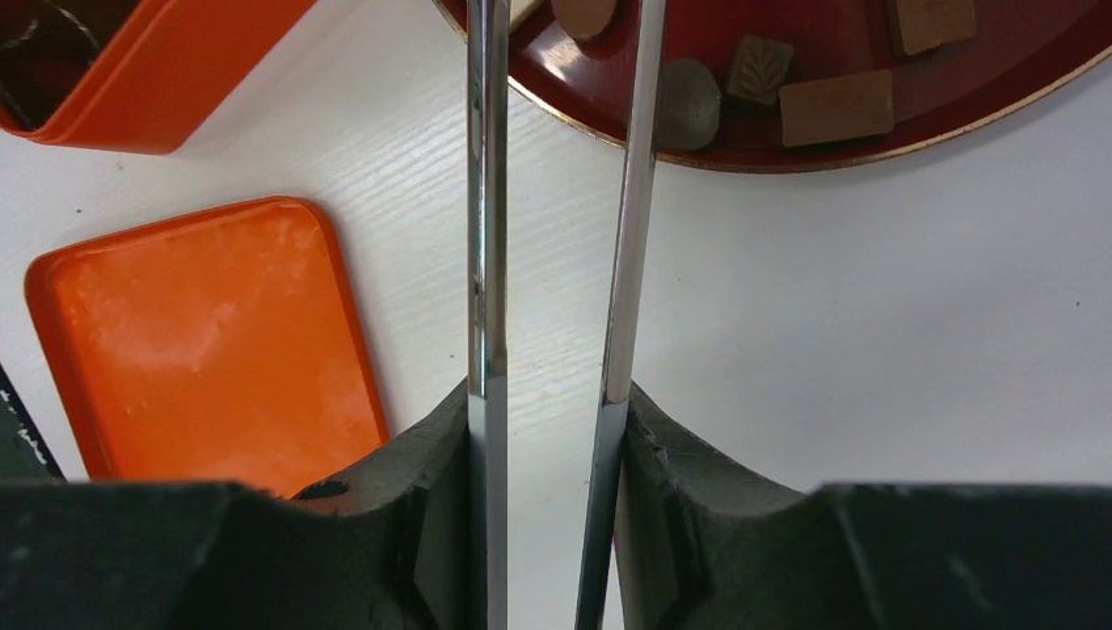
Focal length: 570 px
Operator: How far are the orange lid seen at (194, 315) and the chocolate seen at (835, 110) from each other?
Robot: 305 millimeters
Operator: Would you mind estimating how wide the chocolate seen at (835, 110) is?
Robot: 20 millimeters
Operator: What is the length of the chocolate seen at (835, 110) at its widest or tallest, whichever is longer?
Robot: 36 millimeters
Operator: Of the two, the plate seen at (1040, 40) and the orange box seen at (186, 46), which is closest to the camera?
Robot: the plate
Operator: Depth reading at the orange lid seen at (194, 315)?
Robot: 289 millimeters
